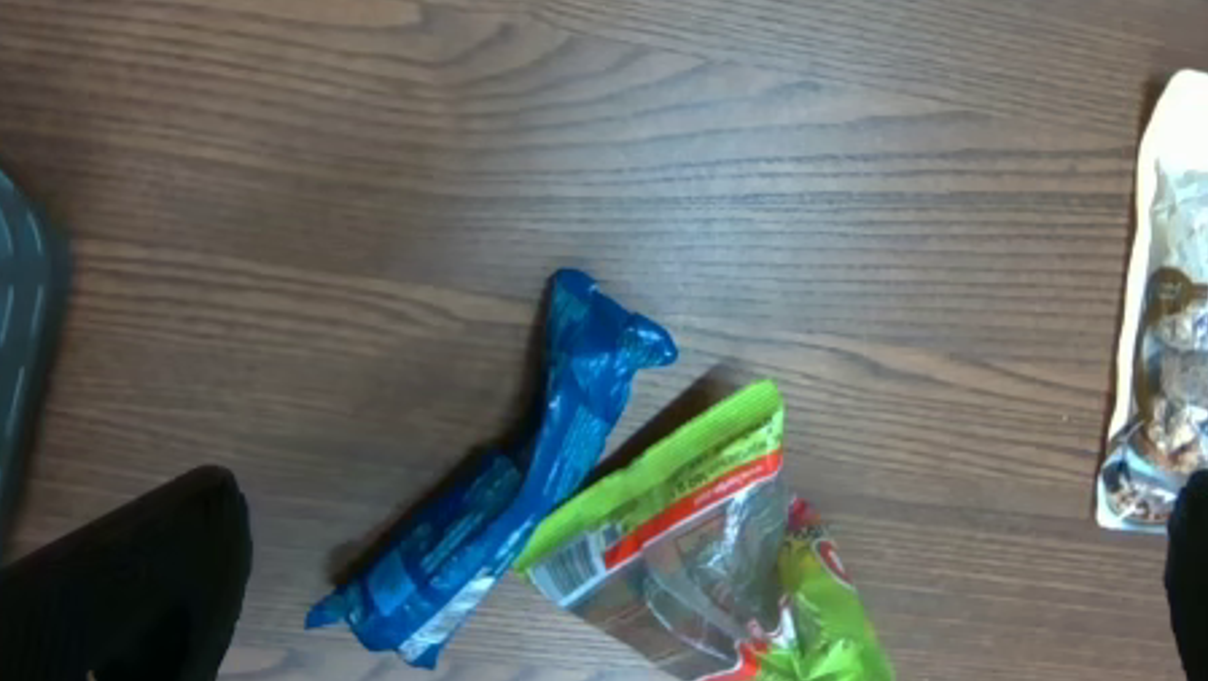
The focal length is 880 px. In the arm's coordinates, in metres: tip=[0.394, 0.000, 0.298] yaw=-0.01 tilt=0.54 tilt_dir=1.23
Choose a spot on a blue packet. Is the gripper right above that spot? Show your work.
Blue packet: pixel (407, 598)
Going straight down, the gripper lands at: (566, 321)
Offset right in the picture ≈ -0.061 m
Offset up in the picture ≈ -0.108 m
Picture right, in the arm's axes = (cos(yaw), sin(yaw)) = (cos(-0.01), sin(-0.01)) = (1.000, -0.010)
Picture up, in the arm's axes = (-sin(yaw), cos(yaw)) = (0.010, 1.000)
Move = offset right × picture right + offset up × picture up = -0.061 × (1.000, -0.010) + (-0.108) × (0.010, 1.000) = (-0.062, -0.107) m
New position = tip + move = (0.394, 0.000) + (-0.062, -0.107) = (0.332, -0.107) m
Distance to move = √((-0.062)² + (-0.107)²) = 0.124 m
Lined up (within 0.02 m)? 0.124 ≥ 0.02, so no
